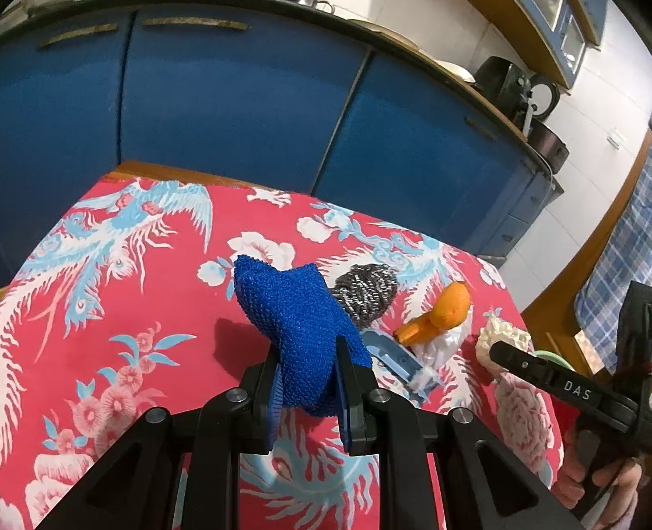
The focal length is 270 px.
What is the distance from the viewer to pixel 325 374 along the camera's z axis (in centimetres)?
9.8

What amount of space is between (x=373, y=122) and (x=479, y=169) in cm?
40.7

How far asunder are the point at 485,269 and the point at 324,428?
0.344 m

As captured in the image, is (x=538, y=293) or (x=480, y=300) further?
(x=538, y=293)

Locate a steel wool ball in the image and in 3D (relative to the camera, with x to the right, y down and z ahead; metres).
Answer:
(368,291), at (0.029, 0.018, 0.183)

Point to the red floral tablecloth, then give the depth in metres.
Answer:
[134,324], 0.138 metres

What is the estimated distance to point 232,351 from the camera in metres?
0.155

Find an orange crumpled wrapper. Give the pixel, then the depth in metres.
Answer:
(444, 313), 0.160 metres

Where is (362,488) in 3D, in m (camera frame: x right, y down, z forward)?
(0.023, 0.130, 0.116)

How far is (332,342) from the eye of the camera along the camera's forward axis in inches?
4.25

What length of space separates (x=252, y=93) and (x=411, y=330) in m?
0.399

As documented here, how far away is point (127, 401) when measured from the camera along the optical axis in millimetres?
105

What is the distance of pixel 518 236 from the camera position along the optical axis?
112.4cm

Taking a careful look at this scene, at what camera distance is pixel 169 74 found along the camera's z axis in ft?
0.889

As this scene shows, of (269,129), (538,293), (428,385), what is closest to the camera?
(428,385)

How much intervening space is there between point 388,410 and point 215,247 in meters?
0.188

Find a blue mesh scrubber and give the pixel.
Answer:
(291,307)

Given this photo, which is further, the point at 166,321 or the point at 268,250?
the point at 268,250

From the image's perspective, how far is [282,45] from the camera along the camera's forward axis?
12.04 inches

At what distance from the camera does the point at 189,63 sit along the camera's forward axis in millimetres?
272

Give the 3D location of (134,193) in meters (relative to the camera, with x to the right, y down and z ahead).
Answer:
(-0.195, -0.075, 0.219)
